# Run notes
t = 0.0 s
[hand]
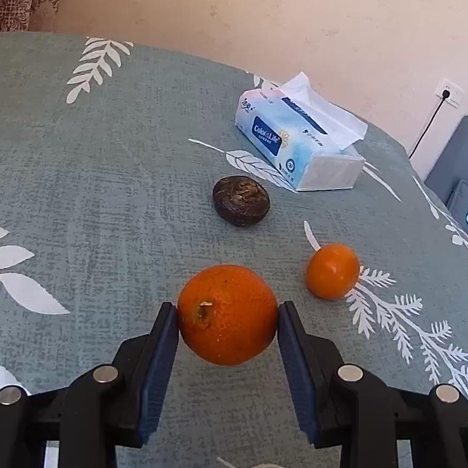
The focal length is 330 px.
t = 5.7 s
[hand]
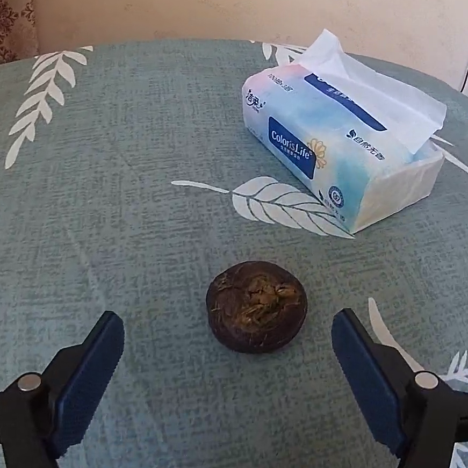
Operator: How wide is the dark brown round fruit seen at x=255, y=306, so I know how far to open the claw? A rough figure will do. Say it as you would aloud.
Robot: Four centimetres.
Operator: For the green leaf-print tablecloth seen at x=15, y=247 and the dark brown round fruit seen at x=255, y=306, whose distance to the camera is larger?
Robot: The green leaf-print tablecloth.
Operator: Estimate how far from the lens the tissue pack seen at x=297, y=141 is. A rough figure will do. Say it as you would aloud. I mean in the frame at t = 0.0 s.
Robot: Twenty-nine centimetres.
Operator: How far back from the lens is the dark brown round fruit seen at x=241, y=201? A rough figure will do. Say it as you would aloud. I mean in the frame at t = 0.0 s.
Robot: Twenty-three centimetres.
